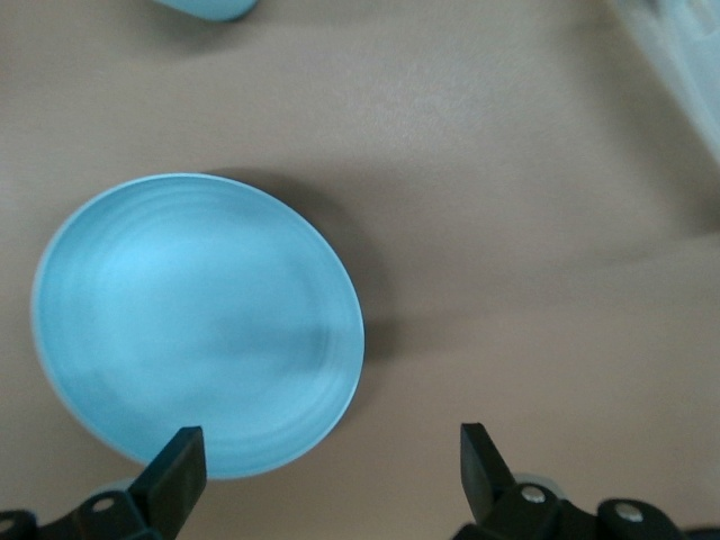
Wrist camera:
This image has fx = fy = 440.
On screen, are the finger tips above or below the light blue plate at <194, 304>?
below
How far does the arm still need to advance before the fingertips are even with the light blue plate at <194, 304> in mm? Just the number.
119
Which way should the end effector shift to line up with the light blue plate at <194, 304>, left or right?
left
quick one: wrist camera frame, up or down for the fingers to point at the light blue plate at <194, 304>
up
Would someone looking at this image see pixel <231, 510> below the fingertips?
yes
